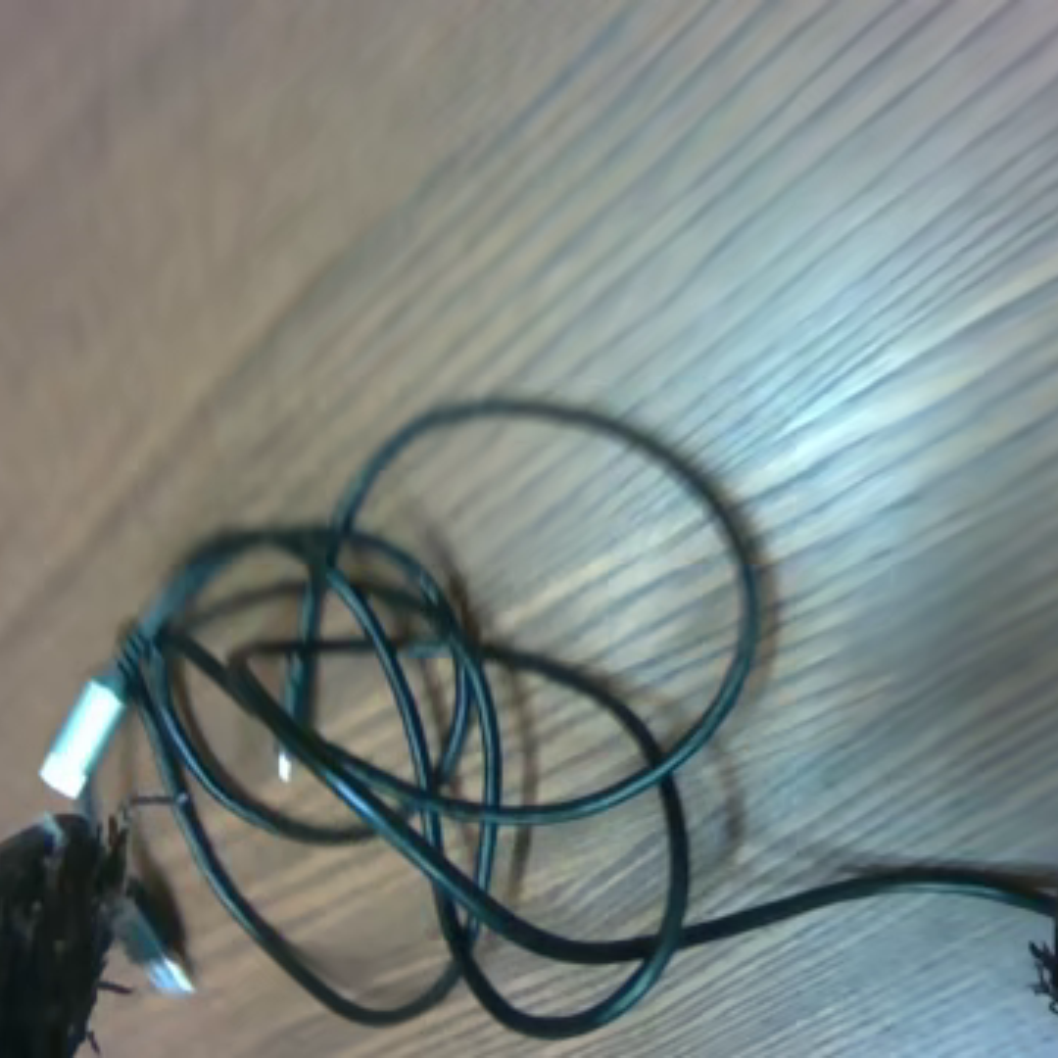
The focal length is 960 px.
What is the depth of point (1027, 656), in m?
0.228
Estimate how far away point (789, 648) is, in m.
0.246
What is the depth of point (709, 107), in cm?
24.8
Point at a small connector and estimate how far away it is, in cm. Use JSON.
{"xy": [83, 739], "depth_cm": 23.2}
